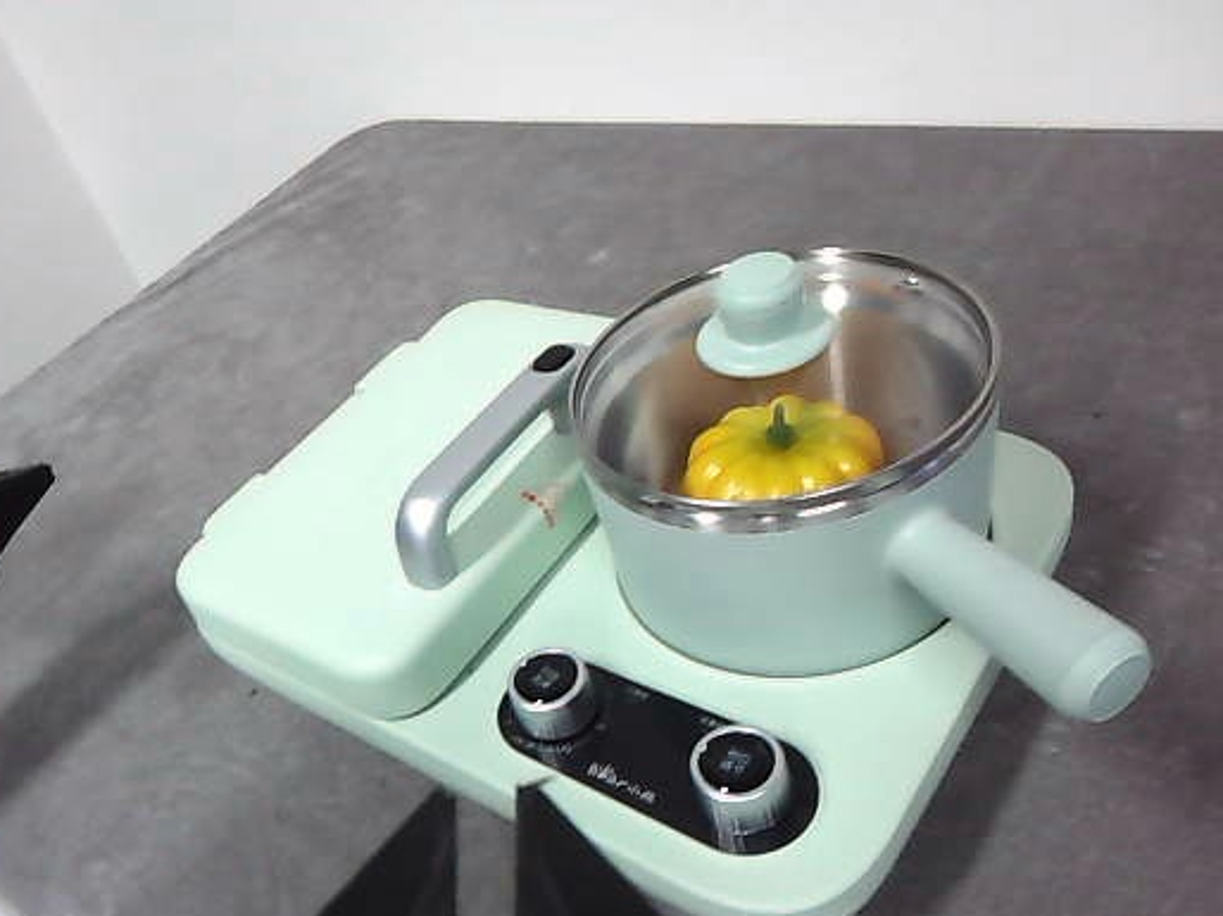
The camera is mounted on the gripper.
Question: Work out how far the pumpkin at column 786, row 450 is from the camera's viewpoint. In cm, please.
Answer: 43.1 cm.

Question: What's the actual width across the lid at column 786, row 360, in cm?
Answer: 10.0 cm.

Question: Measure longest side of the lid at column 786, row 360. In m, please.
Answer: 0.151 m.

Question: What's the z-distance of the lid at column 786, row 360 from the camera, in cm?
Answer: 38.2 cm.

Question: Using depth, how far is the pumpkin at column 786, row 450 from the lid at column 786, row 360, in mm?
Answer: 58 mm.

